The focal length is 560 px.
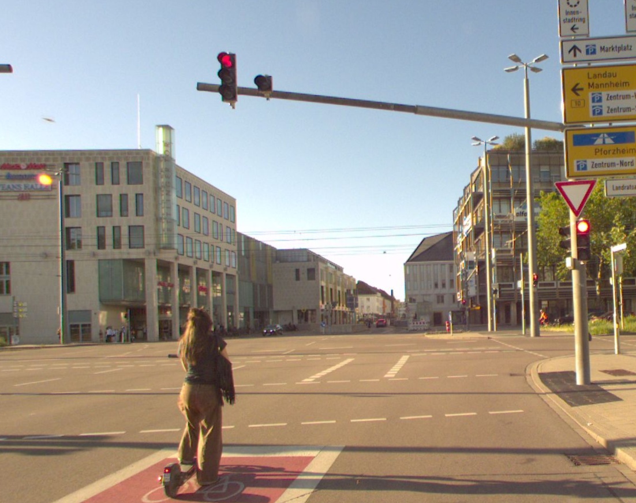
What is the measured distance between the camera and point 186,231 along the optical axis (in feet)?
252

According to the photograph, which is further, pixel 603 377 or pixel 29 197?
pixel 29 197

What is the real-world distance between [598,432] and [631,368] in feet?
23.8

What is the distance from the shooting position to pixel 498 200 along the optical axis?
213 ft

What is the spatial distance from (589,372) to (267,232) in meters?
25.5

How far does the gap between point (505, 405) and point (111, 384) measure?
9713 mm

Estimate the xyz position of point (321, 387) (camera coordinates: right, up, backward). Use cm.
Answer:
(16, -280, -1172)

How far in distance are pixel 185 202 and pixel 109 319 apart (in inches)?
668

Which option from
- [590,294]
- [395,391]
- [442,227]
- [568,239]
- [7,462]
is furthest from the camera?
[590,294]

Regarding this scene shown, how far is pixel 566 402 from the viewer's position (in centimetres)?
821

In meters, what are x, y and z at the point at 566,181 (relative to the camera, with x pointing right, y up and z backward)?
(5.01, 1.42, -10.62)

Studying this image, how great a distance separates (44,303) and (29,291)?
76.7 inches

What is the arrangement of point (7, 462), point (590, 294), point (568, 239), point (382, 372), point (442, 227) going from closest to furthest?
1. point (7, 462)
2. point (382, 372)
3. point (442, 227)
4. point (568, 239)
5. point (590, 294)

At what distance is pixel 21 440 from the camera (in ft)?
25.8

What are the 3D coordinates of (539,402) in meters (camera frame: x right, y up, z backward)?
(3.61, -2.42, -8.41)

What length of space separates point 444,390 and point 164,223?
61.4m

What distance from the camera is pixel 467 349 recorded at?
21520 mm

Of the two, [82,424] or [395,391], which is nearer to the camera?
[82,424]

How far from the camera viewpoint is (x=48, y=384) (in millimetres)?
15194

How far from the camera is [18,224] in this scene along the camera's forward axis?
70.4 m

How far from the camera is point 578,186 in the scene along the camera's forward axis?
10503 mm

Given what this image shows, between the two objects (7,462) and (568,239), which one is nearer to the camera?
(7,462)

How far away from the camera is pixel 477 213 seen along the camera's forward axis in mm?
71451
